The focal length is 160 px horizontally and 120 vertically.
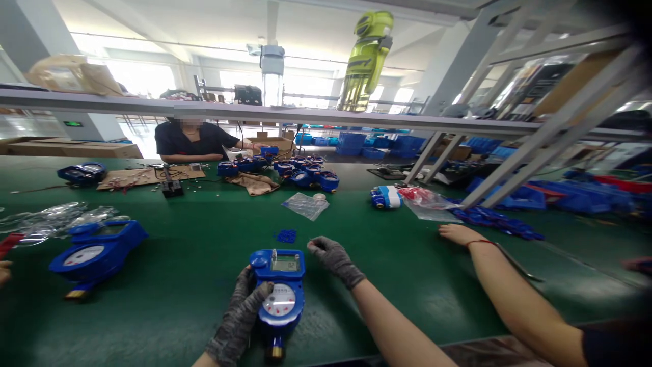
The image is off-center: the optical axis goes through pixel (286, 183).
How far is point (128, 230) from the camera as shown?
398 millimetres

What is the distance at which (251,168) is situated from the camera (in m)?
1.032

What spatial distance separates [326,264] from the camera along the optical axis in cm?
33.8

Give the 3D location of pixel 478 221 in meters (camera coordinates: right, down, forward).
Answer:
(0.839, 0.223, 0.690)

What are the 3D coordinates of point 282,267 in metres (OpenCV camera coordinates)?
(-0.010, 0.227, 0.320)

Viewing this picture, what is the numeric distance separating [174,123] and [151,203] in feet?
2.516

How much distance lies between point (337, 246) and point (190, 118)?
1333 millimetres

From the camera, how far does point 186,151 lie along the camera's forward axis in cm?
119.4

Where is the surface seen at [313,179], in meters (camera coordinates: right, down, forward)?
(0.134, -0.021, 0.836)

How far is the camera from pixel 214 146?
4.209 feet

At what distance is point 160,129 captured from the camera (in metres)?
1.082

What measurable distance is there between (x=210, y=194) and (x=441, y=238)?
0.998 m

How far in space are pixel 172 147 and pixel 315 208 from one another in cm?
116.0

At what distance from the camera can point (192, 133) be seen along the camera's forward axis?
3.803ft

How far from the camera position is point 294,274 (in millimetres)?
303

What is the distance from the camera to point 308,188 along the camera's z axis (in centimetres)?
85.5
